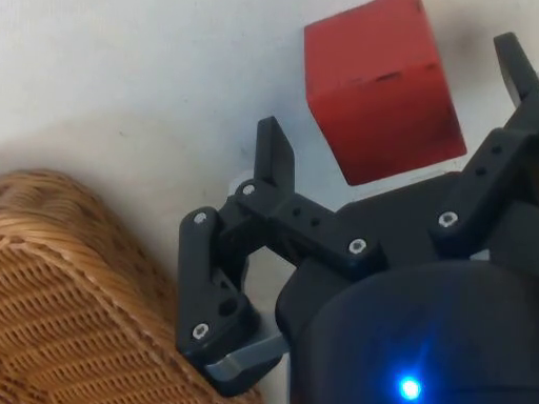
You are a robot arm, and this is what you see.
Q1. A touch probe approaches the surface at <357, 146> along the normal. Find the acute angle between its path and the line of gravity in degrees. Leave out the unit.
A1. 3

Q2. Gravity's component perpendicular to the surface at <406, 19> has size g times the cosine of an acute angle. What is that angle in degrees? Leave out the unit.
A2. 89

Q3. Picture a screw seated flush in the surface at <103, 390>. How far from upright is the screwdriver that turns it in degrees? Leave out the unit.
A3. 0

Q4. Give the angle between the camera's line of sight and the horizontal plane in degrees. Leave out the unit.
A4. 44

